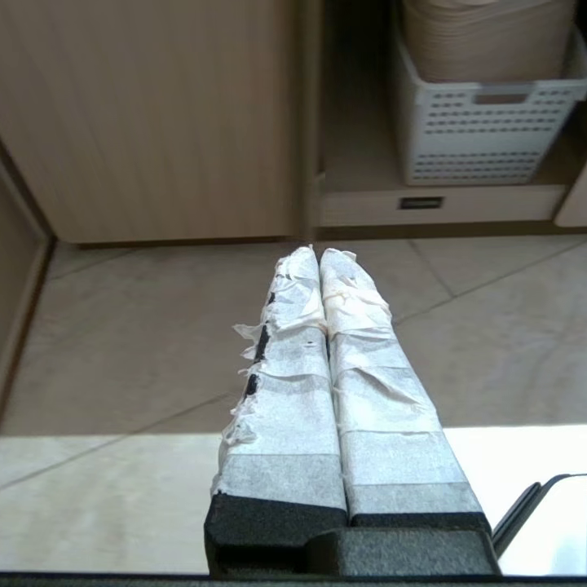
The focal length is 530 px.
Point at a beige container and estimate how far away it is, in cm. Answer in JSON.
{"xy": [488, 41], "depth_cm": 71.4}
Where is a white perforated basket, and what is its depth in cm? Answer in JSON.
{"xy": [478, 129], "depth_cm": 80.5}
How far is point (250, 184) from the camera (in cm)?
80.8
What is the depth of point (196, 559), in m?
0.668
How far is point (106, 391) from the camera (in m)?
0.801
